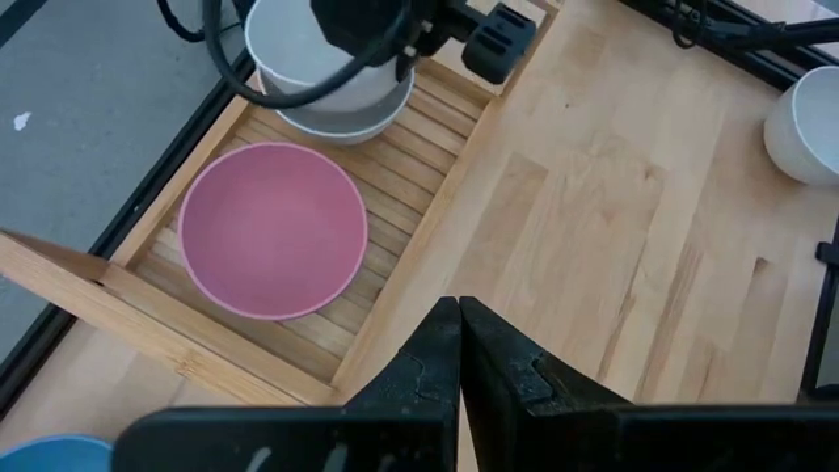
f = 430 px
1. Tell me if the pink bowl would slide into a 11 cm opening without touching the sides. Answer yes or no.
no
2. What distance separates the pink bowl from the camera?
~38.9 cm
